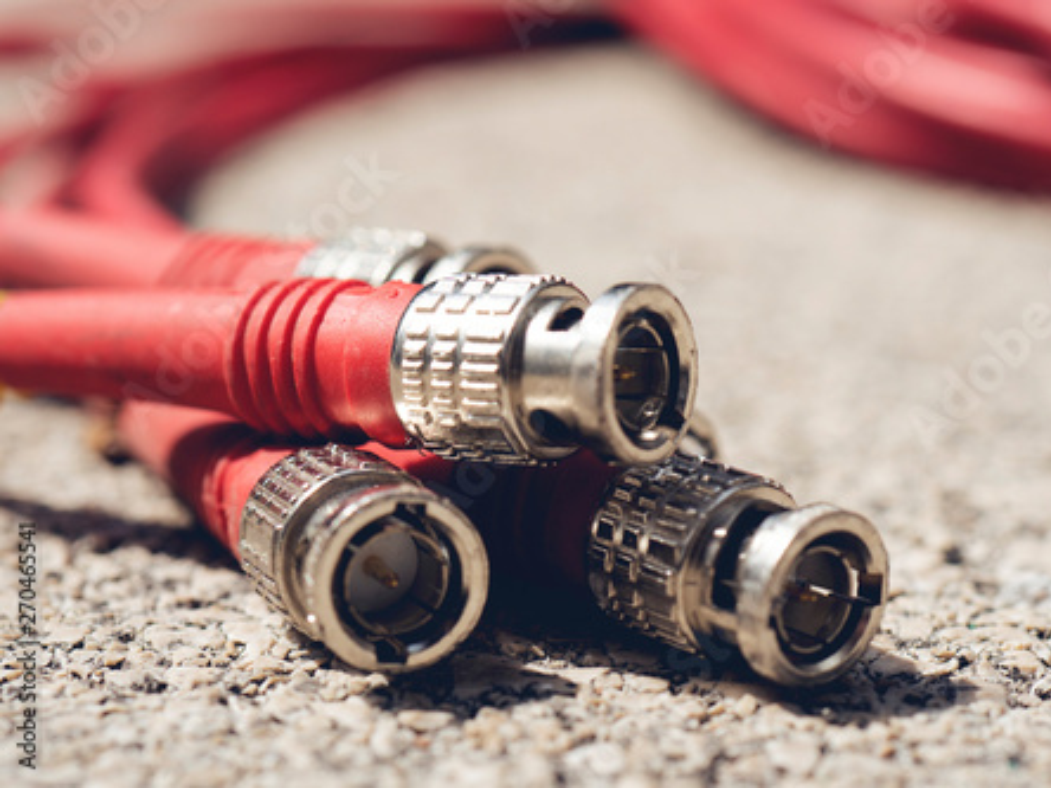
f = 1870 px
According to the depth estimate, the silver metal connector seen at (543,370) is 5.8 inches from the camera.
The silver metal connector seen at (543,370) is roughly 0.6 inches across.
